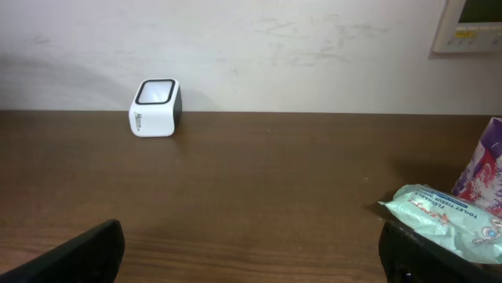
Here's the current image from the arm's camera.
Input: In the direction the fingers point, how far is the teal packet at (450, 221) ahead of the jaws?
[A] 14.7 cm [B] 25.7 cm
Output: [A] 14.7 cm
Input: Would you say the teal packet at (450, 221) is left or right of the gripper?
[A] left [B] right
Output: [B] right
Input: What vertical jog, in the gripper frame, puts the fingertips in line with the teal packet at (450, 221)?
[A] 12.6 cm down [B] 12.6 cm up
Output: [A] 12.6 cm down
